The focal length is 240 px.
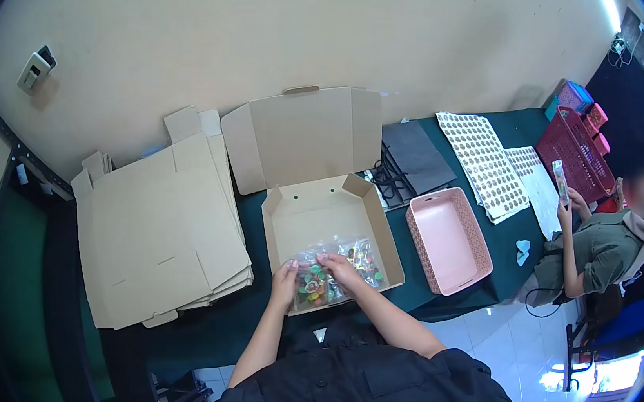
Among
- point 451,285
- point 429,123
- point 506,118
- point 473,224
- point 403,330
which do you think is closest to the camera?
point 403,330

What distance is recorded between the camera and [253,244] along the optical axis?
0.721 metres

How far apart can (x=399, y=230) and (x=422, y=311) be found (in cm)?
29.7

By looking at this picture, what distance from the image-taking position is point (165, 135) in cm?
59.6

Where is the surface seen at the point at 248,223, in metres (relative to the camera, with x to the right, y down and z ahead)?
(-0.231, 0.071, 0.735)

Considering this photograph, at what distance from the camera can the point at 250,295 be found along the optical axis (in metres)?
0.644

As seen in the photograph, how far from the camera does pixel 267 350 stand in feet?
1.385

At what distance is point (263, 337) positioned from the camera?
430 mm

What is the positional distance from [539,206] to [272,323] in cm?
120.6

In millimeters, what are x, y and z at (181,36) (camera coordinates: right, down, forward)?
(-369, -428, 436)

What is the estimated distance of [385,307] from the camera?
0.452 m

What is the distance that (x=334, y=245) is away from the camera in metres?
0.687

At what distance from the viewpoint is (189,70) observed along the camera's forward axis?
497mm

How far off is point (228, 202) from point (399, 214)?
21.06 inches

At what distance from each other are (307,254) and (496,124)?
4.002 feet

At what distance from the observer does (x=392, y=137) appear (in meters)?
0.867

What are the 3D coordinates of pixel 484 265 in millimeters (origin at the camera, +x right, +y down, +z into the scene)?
(549, 222, 656)

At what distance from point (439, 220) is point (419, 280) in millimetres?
207

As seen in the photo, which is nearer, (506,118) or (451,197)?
(451,197)

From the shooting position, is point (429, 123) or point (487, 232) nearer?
point (487, 232)

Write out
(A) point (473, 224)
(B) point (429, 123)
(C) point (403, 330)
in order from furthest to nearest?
(B) point (429, 123) > (A) point (473, 224) > (C) point (403, 330)

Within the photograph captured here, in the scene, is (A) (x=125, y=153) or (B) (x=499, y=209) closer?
(A) (x=125, y=153)

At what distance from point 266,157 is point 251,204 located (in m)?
0.161
